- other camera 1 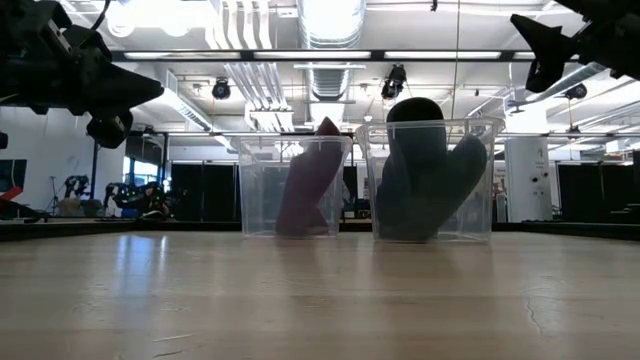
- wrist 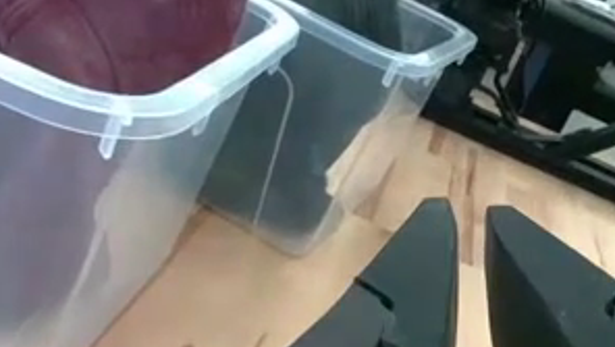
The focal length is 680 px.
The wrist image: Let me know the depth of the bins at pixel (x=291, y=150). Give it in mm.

453

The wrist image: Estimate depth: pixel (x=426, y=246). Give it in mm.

88

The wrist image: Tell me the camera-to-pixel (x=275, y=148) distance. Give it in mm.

457

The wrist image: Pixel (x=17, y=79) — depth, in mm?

213

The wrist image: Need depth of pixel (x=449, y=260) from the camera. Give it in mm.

82

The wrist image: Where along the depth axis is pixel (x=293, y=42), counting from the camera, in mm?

345

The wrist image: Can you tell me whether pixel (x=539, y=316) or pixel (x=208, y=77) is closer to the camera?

pixel (x=539, y=316)

